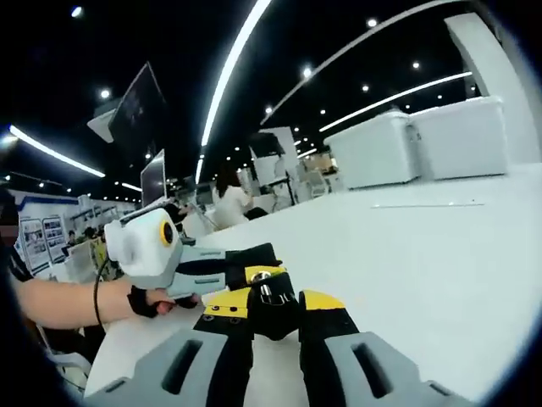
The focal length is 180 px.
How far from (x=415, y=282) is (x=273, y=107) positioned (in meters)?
4.380

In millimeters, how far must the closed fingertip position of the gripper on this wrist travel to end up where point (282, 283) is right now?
28

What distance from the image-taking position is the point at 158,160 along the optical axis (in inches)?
28.51

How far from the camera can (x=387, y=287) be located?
0.452ft

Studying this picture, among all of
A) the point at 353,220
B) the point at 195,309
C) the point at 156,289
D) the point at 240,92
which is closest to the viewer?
the point at 156,289

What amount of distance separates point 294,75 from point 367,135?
305.7 cm

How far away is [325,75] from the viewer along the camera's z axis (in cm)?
291.2

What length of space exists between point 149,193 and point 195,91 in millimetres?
2533

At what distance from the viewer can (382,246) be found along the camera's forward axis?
21.9cm

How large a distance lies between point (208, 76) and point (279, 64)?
1.208m

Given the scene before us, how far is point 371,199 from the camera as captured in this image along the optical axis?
0.508m

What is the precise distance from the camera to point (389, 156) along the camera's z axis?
0.585 m

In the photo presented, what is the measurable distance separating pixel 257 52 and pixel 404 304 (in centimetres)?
310.4

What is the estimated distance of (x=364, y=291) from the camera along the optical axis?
0.484ft

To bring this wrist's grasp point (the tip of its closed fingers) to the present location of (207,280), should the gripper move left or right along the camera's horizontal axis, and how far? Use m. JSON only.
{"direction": "left", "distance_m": 0.085}

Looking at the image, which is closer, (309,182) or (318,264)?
(318,264)

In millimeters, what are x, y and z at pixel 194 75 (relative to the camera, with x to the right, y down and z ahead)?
(-1287, -1970, 1989)

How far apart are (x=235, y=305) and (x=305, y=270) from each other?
16.8 cm

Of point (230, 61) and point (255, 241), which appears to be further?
point (230, 61)

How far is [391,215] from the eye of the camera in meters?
0.315

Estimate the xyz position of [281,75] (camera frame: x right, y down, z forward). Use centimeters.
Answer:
(5.9, -241.5, 273.3)

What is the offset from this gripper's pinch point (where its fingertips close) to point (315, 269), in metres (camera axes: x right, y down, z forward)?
(0.038, 0.031, 0.099)

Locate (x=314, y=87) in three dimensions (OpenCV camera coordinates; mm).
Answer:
(805, -2602, 3321)

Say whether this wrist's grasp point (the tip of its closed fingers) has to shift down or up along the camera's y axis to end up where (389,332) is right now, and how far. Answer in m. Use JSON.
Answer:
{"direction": "down", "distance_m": 0.039}

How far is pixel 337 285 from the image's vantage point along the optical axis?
175mm

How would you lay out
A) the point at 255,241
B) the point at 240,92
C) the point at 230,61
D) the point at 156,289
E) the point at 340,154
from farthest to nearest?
the point at 240,92
the point at 230,61
the point at 340,154
the point at 255,241
the point at 156,289
